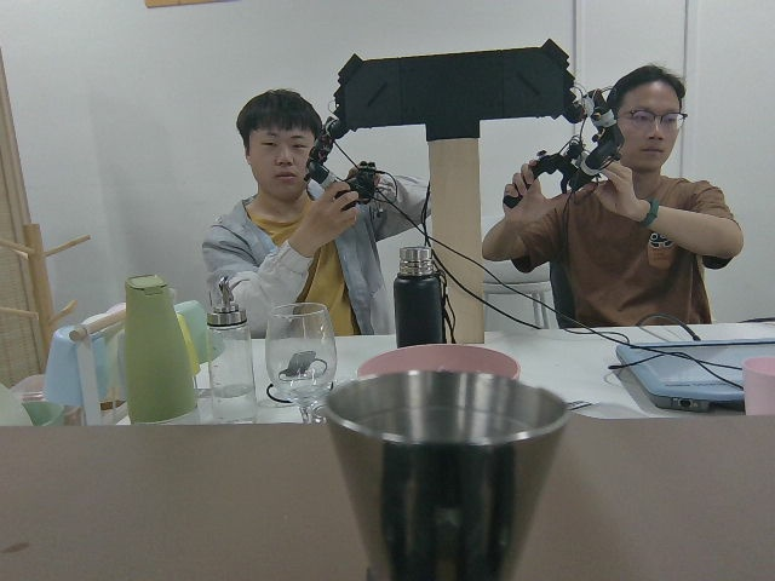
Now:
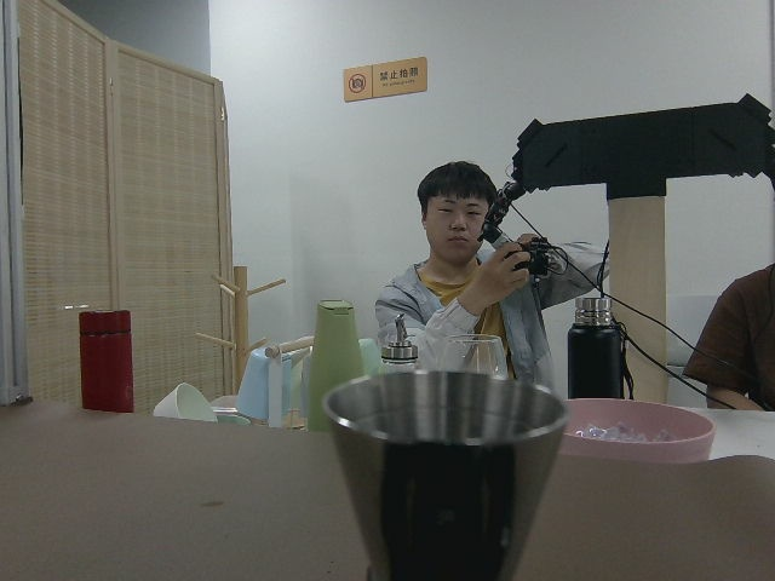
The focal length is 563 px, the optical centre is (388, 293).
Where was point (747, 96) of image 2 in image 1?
[549, 41]
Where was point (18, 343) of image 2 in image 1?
out of view
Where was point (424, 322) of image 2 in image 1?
[257, 265]
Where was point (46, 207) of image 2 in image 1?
out of view
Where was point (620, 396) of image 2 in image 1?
[442, 339]
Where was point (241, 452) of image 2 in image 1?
[48, 466]
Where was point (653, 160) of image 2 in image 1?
[468, 102]
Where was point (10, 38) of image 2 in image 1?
out of view
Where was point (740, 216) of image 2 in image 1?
[546, 140]
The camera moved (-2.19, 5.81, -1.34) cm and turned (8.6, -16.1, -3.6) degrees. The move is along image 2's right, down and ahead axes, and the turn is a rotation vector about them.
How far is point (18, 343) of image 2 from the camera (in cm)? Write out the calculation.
In image 1: out of view, so can't triangulate
Depth by eye ≈ 73.0 cm
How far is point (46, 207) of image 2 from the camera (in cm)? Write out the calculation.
In image 1: out of view, so can't triangulate
Depth by eye ≈ 133.9 cm
